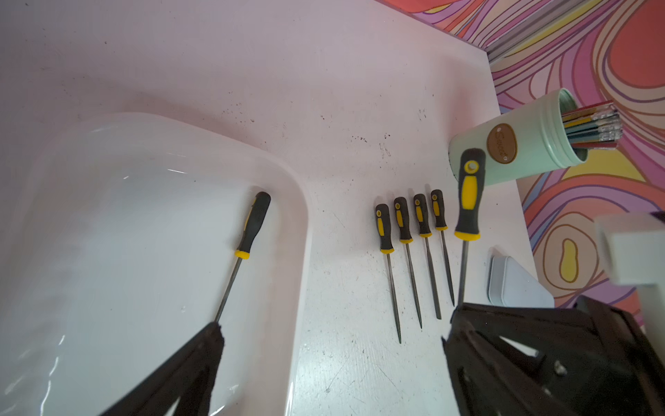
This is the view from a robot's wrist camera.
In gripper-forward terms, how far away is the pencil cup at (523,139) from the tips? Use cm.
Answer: 27.4
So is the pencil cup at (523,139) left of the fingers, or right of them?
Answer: right
